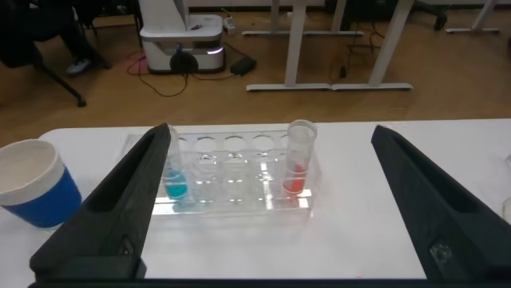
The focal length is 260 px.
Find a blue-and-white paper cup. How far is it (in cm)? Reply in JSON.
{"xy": [40, 194], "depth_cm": 26.8}
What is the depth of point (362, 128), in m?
0.450
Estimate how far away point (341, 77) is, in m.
1.940
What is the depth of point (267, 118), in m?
1.581
